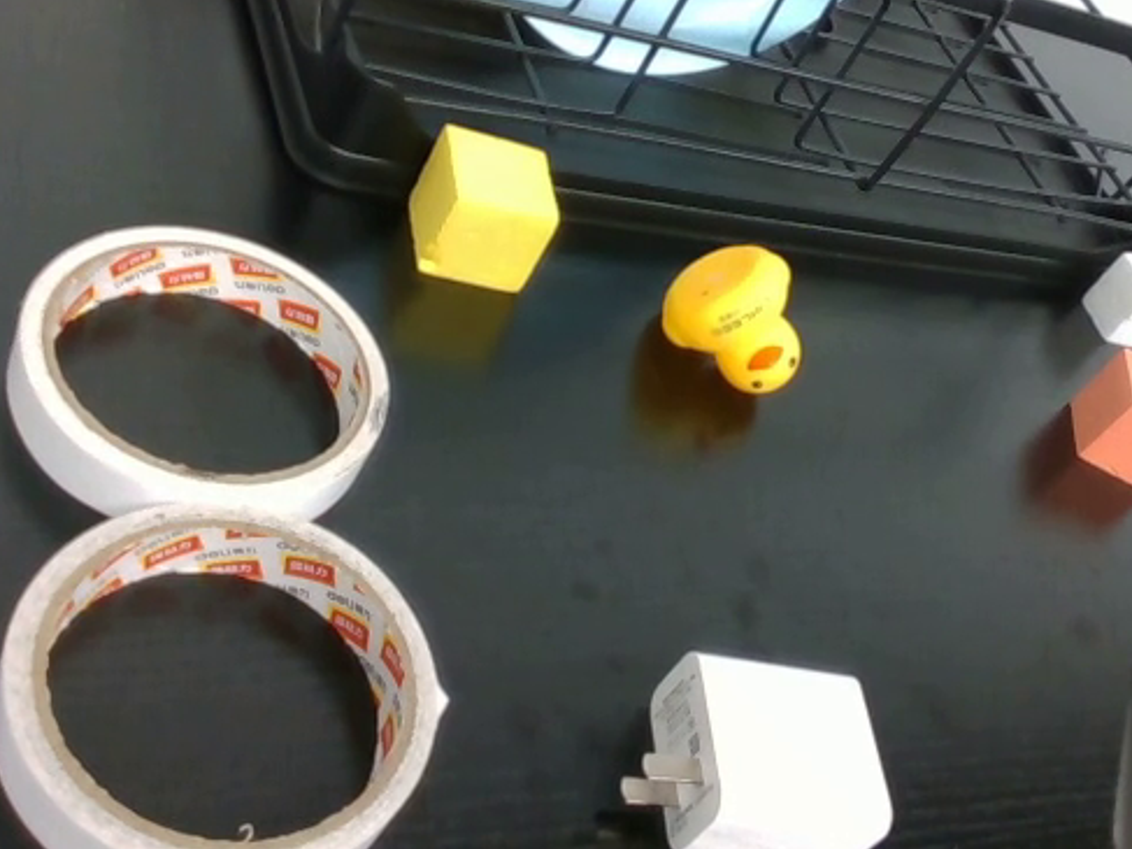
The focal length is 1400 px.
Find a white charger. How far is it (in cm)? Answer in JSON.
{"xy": [770, 761], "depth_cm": 34.9}
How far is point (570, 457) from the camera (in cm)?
43.4
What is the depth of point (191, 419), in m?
0.38
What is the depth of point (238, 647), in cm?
33.6
